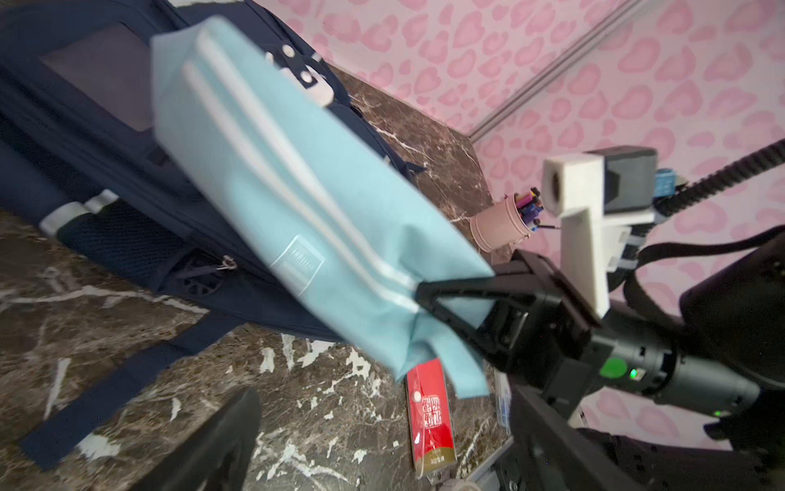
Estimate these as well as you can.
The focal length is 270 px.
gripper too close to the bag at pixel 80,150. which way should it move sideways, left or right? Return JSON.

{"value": "right"}

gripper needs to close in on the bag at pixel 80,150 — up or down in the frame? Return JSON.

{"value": "up"}

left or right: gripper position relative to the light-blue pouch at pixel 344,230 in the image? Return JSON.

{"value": "right"}

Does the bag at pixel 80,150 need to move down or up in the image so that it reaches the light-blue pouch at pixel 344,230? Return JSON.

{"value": "down"}

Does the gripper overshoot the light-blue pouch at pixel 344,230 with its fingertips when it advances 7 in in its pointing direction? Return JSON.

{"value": true}

